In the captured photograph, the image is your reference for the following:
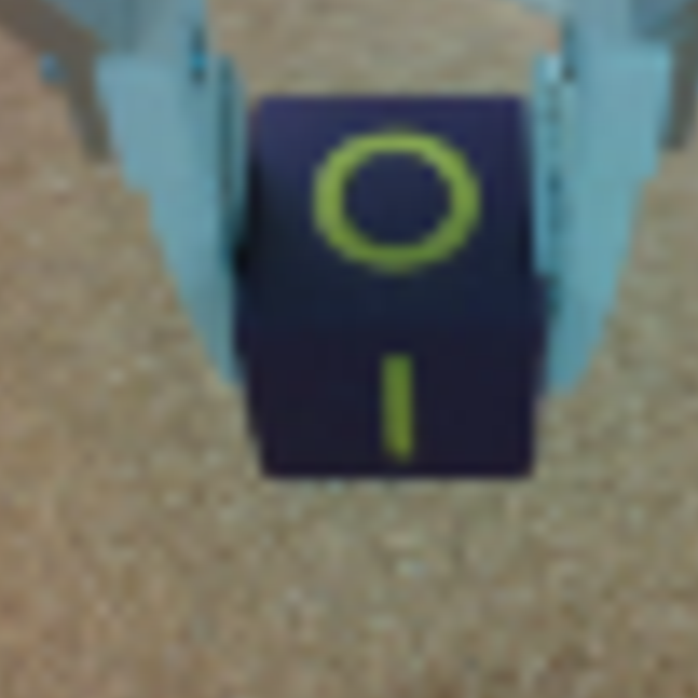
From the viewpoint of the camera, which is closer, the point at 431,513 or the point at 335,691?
the point at 335,691

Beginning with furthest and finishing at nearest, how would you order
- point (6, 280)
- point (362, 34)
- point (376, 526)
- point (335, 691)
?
point (362, 34) > point (6, 280) > point (376, 526) > point (335, 691)

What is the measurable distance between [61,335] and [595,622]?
14.0 cm

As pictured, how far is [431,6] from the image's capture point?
0.426m

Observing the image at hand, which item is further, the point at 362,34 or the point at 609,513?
the point at 362,34

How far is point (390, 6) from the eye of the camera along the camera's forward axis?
42.5 cm

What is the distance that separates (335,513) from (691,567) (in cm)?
7.8

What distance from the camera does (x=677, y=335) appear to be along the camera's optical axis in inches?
13.68

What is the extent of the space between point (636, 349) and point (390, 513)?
76 millimetres

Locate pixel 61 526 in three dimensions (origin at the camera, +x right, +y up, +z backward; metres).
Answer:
(-0.060, -0.037, -0.311)

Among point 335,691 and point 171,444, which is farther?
point 171,444

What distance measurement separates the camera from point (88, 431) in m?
0.326

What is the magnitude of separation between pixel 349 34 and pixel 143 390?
0.457ft

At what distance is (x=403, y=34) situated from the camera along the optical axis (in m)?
0.417

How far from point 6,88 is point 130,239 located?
68 mm

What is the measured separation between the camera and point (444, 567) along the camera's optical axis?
30.7 centimetres

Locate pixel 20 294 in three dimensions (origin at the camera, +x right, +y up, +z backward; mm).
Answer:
(-78, 13, -351)

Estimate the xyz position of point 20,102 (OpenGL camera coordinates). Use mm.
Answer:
(-88, 67, -393)

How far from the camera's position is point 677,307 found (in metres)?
0.353

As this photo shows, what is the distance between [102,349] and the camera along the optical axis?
341 millimetres

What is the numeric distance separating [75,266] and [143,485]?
0.067 metres

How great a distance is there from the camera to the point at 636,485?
0.321 m

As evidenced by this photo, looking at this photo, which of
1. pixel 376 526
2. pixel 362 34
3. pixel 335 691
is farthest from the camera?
pixel 362 34
